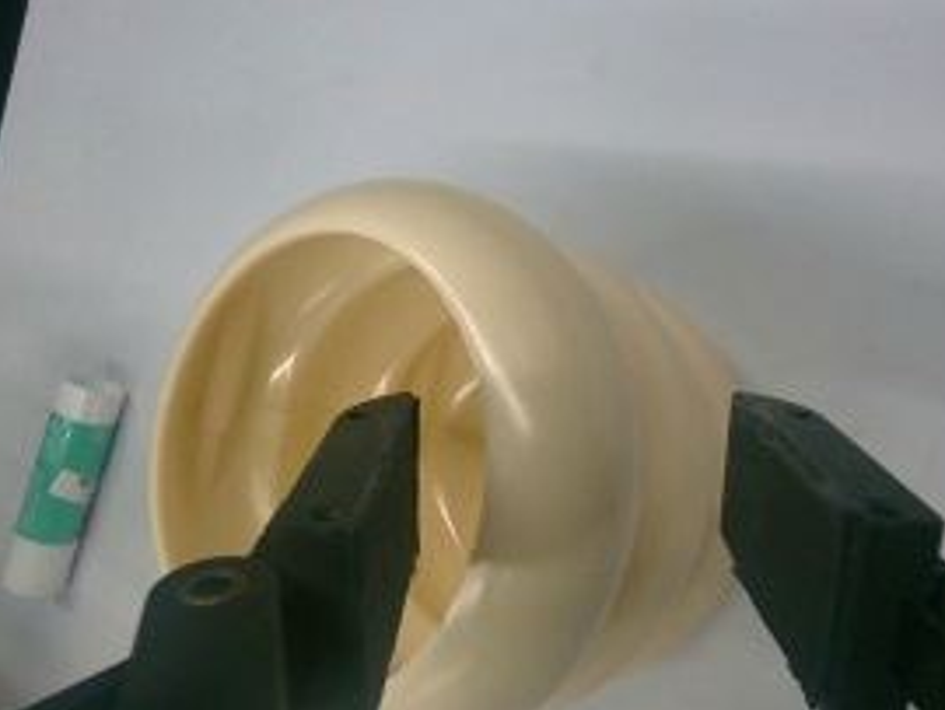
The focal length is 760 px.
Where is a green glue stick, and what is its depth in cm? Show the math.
Location: (89, 400)
Edge pixels: (28, 593), (96, 379)
Apparent span = √((96 - 28)² + (593 - 379)²) = 225 px
True span ≈ 9.8 cm
Distance from the camera = focal length · true span / apparent span = 760 · 9.8 / 225 = 33.1 cm
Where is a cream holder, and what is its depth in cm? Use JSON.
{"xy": [397, 292], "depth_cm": 15.9}
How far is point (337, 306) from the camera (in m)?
0.151
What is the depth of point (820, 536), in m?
0.075
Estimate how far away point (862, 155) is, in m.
0.174
